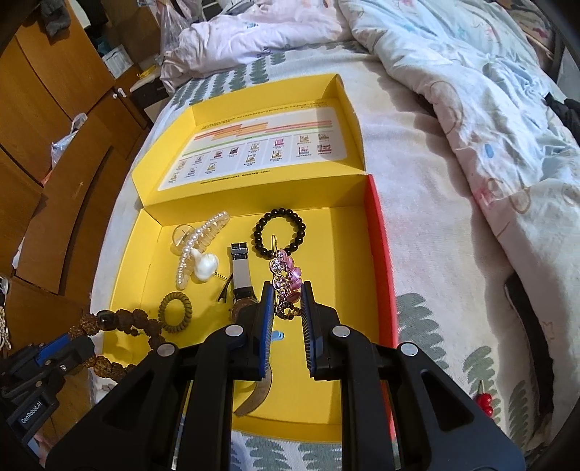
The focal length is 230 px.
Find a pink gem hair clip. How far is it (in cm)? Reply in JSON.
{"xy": [286, 282], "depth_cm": 11.8}
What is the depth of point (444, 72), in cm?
23.9
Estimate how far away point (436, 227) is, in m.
0.23
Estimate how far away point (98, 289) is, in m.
0.31
